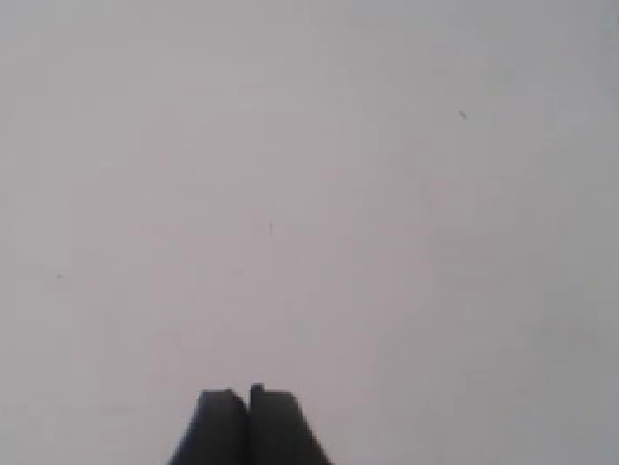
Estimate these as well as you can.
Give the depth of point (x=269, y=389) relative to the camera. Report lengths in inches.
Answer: 11.5 inches
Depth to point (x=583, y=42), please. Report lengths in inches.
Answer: 19.2 inches
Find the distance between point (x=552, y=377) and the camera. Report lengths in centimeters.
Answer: 30.3 centimeters
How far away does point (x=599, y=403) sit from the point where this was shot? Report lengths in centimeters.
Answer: 29.6 centimeters
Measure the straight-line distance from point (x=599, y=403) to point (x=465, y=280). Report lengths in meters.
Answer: 0.067 meters
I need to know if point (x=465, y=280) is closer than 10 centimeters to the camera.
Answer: No
